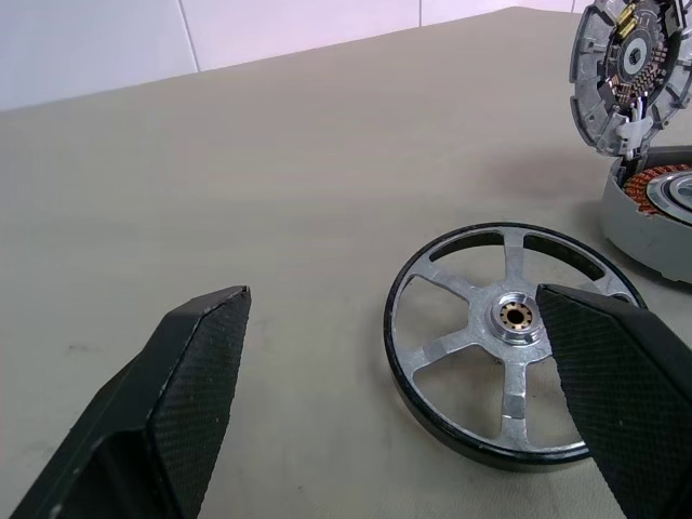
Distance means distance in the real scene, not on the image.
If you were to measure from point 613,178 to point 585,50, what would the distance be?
6.0 centimetres

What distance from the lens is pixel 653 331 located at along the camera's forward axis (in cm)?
6.9

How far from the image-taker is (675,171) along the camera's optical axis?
20.4 centimetres

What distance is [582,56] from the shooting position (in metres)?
0.194

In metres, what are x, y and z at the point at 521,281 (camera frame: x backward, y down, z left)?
(-0.137, 0.007, -0.054)

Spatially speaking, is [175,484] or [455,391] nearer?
[175,484]

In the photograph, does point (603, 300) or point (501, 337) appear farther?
point (501, 337)

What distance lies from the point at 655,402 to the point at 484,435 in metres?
0.075

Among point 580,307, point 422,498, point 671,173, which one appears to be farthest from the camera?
point 671,173

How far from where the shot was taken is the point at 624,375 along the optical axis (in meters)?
0.070

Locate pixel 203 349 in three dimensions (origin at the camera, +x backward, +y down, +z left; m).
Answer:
(-0.073, 0.016, 0.025)

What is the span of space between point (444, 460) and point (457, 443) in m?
0.012

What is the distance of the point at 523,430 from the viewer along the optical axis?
11.5cm

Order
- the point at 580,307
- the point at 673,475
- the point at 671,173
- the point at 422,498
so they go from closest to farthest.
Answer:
the point at 673,475 < the point at 580,307 < the point at 422,498 < the point at 671,173

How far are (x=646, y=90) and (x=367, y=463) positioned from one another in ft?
0.622

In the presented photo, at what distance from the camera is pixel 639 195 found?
0.638 feet

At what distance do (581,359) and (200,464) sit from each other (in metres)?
0.073

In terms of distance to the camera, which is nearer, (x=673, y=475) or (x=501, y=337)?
(x=673, y=475)

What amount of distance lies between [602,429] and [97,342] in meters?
0.182

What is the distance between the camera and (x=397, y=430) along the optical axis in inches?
5.31

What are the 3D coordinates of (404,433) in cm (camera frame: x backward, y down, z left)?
(-13.4, 5.5, -1.7)

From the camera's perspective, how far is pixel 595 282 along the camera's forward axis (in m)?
0.137

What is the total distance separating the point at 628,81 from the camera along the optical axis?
18.5cm
